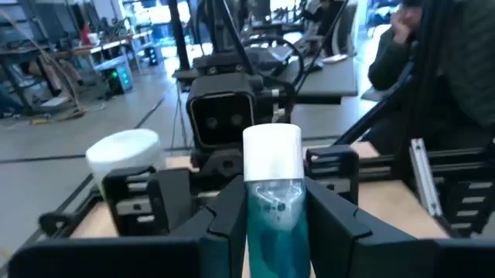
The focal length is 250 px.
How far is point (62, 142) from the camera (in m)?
2.994
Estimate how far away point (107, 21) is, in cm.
403.9
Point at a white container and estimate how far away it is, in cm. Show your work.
Pixel: (129, 149)
Endpoints: (92, 172), (159, 141)
Apparent size = √((159 − 92)² + (172 − 141)²) = 74 px
Real size ≈ 10.6 cm
Distance from the camera = focal length × real size ÷ apparent size = 250 × 10.6 ÷ 74 = 35.8 cm
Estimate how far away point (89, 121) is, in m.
3.531
